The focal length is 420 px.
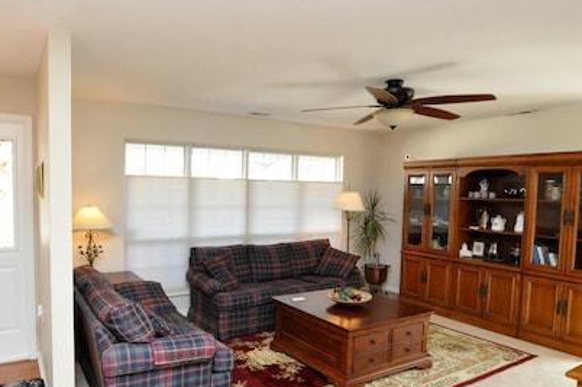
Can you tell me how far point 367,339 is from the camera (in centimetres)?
340

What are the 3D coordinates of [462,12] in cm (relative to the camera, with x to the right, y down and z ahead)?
(88, -95, 243)

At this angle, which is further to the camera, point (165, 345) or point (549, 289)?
point (549, 289)

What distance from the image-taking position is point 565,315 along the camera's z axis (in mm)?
4539

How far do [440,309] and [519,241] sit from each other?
1.20 meters

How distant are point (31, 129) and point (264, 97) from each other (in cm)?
224

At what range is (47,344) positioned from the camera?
2.76 meters

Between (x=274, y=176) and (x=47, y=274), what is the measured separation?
3645 mm

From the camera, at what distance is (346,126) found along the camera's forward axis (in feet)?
21.0

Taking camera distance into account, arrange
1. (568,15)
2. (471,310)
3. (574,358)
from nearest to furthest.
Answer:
1. (568,15)
2. (574,358)
3. (471,310)

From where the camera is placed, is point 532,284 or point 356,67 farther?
point 532,284

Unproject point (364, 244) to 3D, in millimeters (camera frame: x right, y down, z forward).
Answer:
(1108, 816, 6807)

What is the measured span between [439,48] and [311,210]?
351 centimetres

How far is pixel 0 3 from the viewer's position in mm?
2108

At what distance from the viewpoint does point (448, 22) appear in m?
2.57

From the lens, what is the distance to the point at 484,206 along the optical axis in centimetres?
568

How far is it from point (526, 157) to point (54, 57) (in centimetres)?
464

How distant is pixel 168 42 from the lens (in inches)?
110

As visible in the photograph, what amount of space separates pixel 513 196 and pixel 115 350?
471 cm

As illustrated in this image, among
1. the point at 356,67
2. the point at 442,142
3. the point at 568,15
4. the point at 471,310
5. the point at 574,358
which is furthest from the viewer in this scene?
the point at 442,142

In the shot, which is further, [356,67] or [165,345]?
[356,67]

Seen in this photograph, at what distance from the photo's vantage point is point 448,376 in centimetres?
370

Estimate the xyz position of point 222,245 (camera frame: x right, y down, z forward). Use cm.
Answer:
(-91, 68, 534)
